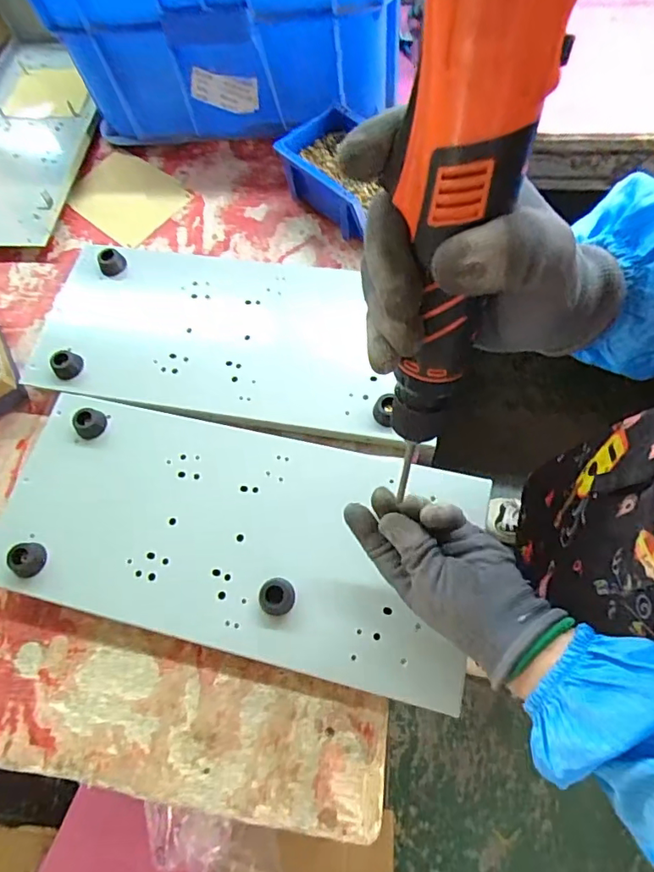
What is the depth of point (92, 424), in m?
0.508
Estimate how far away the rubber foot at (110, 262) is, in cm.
59.2
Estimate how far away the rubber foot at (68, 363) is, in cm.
54.5
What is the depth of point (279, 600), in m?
0.434
